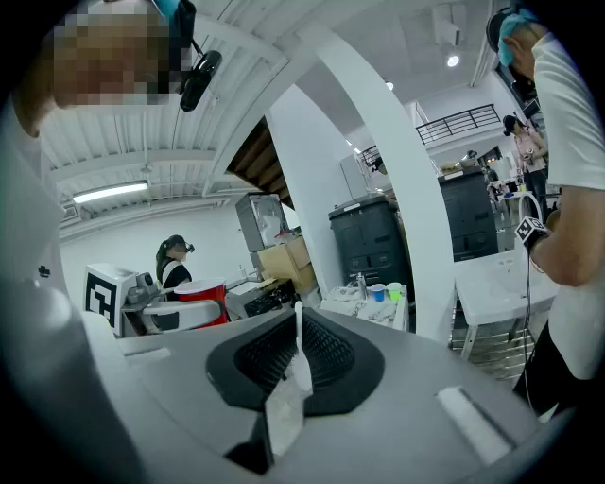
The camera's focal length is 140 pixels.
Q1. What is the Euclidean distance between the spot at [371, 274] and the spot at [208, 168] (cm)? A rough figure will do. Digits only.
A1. 289

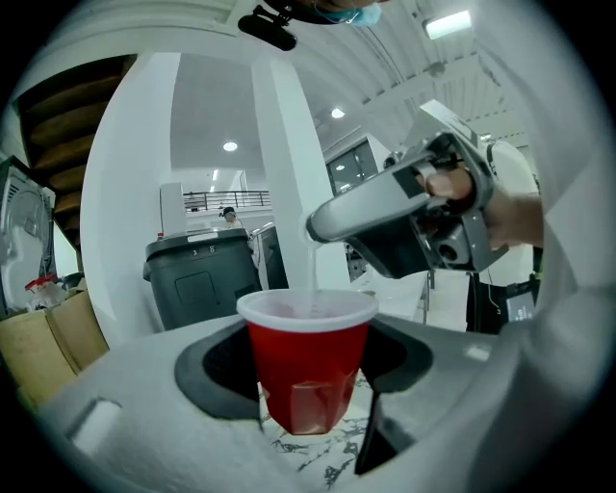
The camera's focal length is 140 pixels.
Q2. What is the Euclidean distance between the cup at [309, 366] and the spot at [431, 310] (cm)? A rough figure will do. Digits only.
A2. 229

